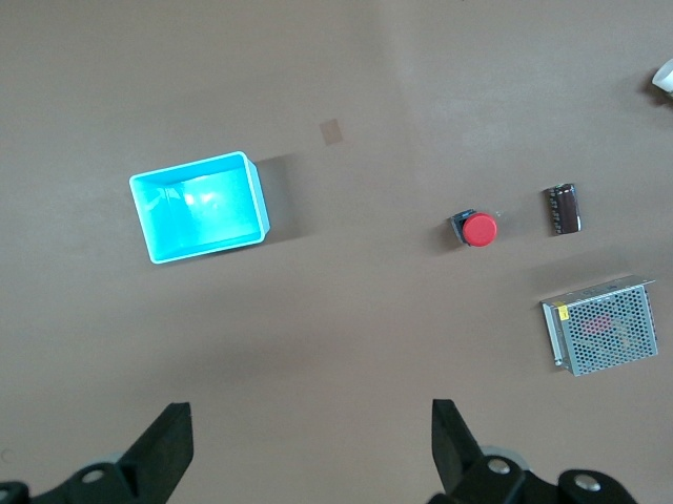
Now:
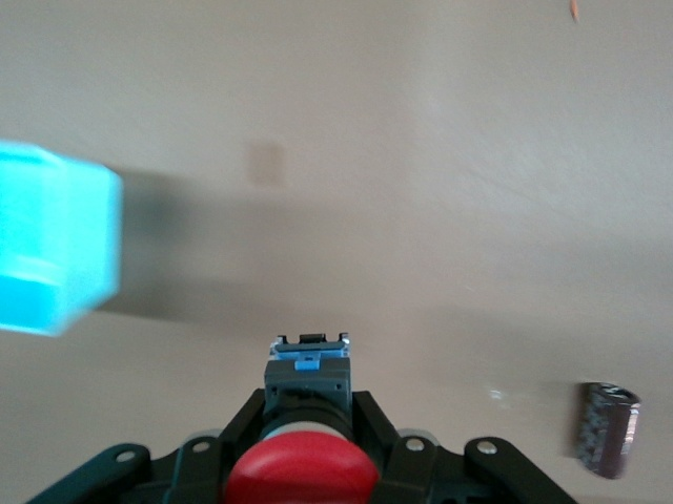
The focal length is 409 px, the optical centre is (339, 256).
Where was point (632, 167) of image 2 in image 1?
[522, 63]
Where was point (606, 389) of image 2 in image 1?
[556, 187]
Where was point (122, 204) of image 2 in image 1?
[262, 180]
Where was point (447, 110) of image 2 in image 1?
[415, 70]
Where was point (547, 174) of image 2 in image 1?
[479, 83]
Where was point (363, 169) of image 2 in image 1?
[382, 116]
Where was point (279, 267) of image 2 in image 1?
[355, 184]
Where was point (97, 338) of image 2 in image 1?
[269, 260]
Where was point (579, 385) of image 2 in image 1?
[542, 192]
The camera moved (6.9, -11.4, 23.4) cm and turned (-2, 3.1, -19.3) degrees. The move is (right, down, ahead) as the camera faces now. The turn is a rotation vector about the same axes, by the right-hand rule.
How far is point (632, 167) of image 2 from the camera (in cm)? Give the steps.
In image 1: (522, 63)
Lens distortion: small
Corrected for the turn = (522, 63) rotated by (2, -3.1, 19.3) degrees = (553, 118)
Parallax in x = 553 - 632 = -79 px
Pixels from centre = 553 - 339 = 214 px
Depth = (focal length * move right - pixels from centre * move ahead) / parallax = (409 * 6.9 - 214 * 23.4) / (-79) = (2822.1 - 5007.6) / (-79) = -2185.5 / (-79) = 27.7 cm
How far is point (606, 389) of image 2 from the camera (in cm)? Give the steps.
In image 1: (556, 187)
Lens distortion: small
Corrected for the turn = (556, 187) rotated by (2, -3.1, 19.3) degrees = (542, 245)
Parallax in y = 245 - 389 = -144 px
Pixels from centre = 245 - 256 = -11 px
Depth = (focal length * move down - pixels from centre * move ahead) / parallax = (409 * (-11.4) - (-11) * 23.4) / (-144) = (-4662.6 - (-257.4)) / (-144) = -4405.2 / (-144) = 30.6 cm
